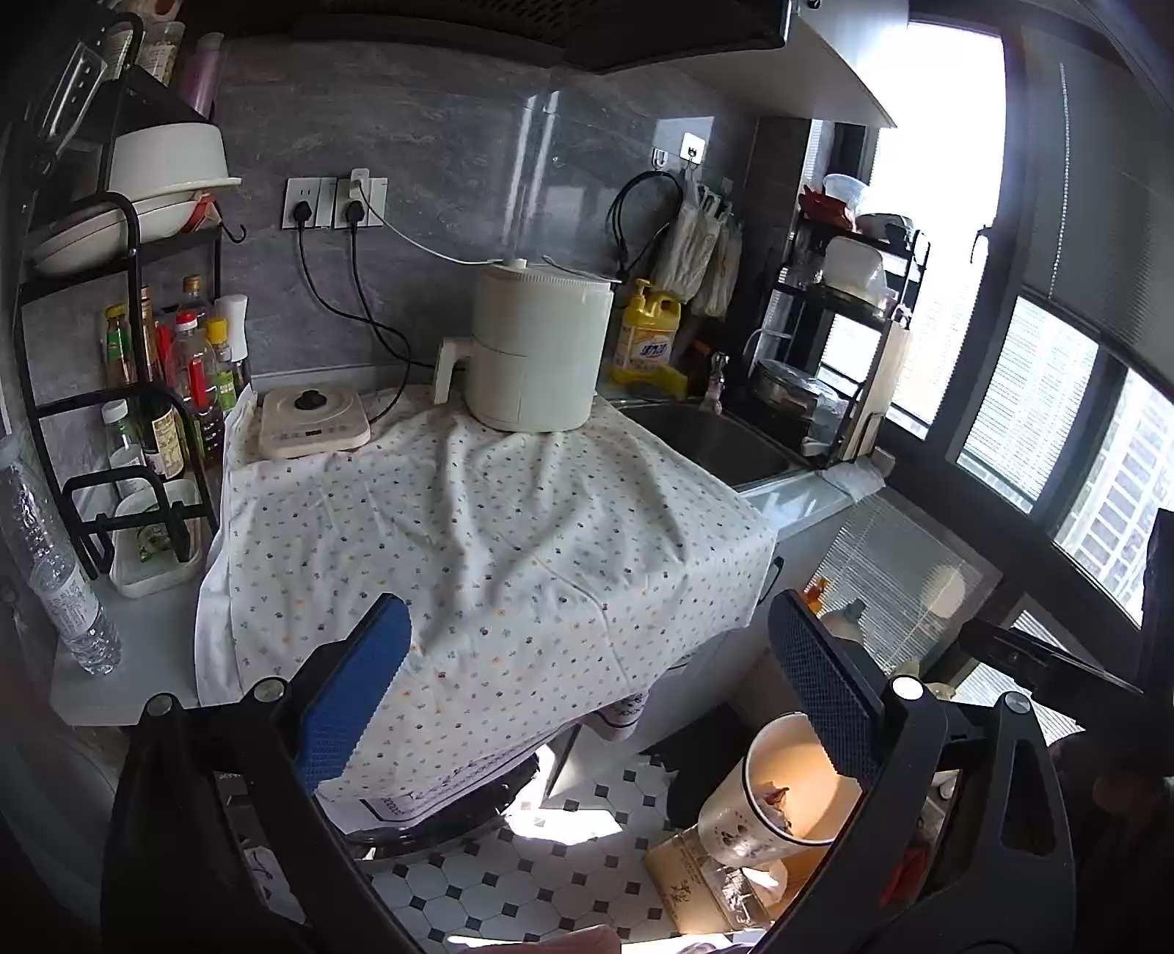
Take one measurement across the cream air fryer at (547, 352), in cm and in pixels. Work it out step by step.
True span ≈ 20.7 cm
Endpoints: (471, 334), (598, 365)
Span in the image = √((598 - 471)² + (365 - 334)²) = 131 px
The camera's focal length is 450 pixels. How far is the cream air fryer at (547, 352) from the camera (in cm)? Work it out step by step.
Distance from the camera = focal length × true span / span in the image = 450 × 20.7 / 131 = 71.1 cm
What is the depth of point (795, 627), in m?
0.096
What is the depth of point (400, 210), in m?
0.626
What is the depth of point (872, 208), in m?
0.769
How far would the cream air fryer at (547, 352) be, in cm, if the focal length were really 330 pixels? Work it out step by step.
Distance from the camera = focal length × true span / span in the image = 330 × 20.7 / 131 = 52.1 cm
